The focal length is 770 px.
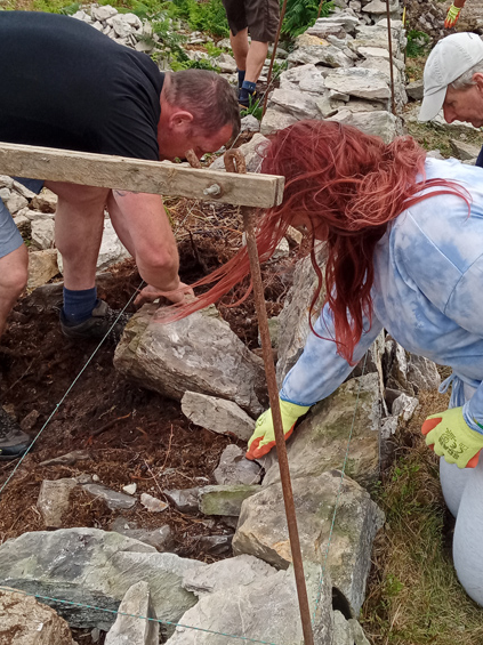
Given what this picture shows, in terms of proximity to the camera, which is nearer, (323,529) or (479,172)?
(479,172)

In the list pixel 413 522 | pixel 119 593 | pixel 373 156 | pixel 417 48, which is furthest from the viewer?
pixel 417 48

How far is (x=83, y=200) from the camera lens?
137 inches

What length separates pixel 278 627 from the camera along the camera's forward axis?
7.11 feet

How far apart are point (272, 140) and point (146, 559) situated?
1412mm

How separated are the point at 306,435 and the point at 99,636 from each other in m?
1.01

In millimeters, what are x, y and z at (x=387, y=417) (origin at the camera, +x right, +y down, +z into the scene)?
(626, 401, 3306)

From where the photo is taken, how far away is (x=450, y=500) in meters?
2.92

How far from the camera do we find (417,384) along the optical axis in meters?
3.81

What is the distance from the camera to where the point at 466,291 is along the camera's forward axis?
6.54ft

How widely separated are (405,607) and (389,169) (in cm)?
152

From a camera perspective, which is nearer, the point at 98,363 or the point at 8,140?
the point at 8,140

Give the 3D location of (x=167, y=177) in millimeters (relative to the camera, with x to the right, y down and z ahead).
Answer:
(-164, -323, 1703)

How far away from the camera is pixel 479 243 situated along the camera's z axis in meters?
1.95

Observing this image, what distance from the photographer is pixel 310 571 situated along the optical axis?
235cm

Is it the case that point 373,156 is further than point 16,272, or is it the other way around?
point 16,272

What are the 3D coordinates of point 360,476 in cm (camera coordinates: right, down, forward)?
(44, 57, 289)

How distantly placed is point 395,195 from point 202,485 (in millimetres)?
1554

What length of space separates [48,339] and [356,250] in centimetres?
217

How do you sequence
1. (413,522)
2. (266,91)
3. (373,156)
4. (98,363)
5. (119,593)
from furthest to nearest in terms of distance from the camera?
(266,91), (98,363), (413,522), (119,593), (373,156)

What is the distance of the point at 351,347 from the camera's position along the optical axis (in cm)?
241

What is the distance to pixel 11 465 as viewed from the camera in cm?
328

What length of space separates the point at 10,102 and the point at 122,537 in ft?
5.24
